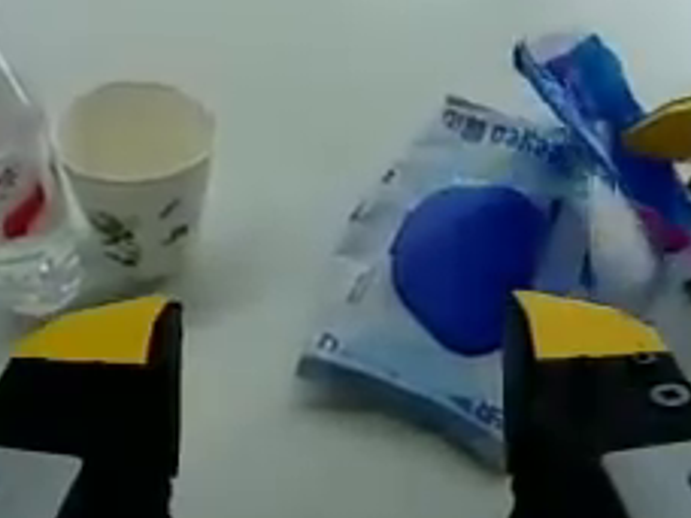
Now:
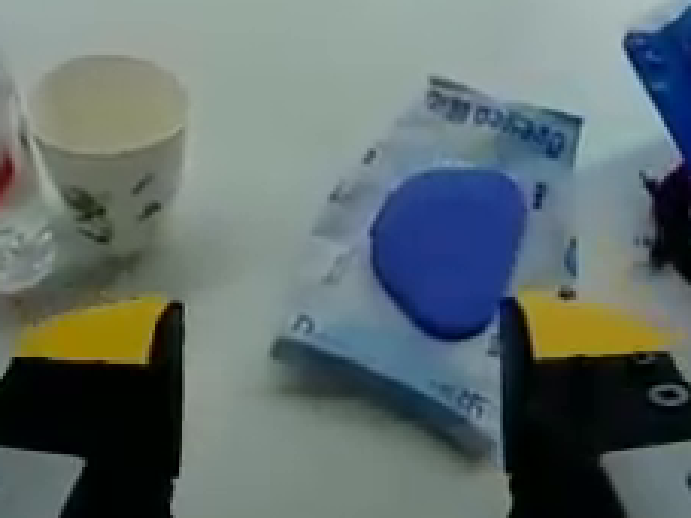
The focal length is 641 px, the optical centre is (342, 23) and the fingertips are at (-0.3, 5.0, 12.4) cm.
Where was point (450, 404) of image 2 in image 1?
[470, 417]
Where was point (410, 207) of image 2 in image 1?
[429, 225]
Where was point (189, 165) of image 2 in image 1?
[213, 187]
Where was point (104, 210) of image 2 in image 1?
[131, 234]
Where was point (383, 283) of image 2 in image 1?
[404, 299]
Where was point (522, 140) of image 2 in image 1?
[537, 158]
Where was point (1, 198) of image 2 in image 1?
[32, 225]
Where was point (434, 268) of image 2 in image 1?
[453, 284]
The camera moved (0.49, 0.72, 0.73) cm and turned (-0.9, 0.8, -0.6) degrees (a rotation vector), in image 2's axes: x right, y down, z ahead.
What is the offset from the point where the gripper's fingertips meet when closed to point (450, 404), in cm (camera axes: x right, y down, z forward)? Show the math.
Same point in image 1: (470, 417)
Lens distortion: too large to triangulate
Estimated depth ≈ 22.3 cm
Right of the camera ≈ 4.4 cm
Down from the camera ≈ 15.4 cm
From the fingertips = (right, down, depth) − fingertips = (4.4, 15.4, 22.3) − (-0.3, 5.0, 12.4) = (4.7, 10.4, 9.9) cm
Between the fingers? no
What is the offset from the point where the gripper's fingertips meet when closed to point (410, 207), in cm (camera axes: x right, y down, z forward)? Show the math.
Same point in image 1: (429, 225)
Lens distortion: small
Without the rotation = (429, 225) rotated by (0.9, -0.8, 0.6) degrees = (417, 214)
Disparity in x = 417 − 410 = 7 px, too small to triangulate
Estimated depth ≈ 32.0 cm
Right of the camera ≈ 3.5 cm
Down from the camera ≈ 9.5 cm
From the fingertips = (right, down, depth) − fingertips = (3.5, 9.5, 32.0) − (-0.3, 5.0, 12.4) = (3.8, 4.5, 19.6) cm
Between the fingers? no
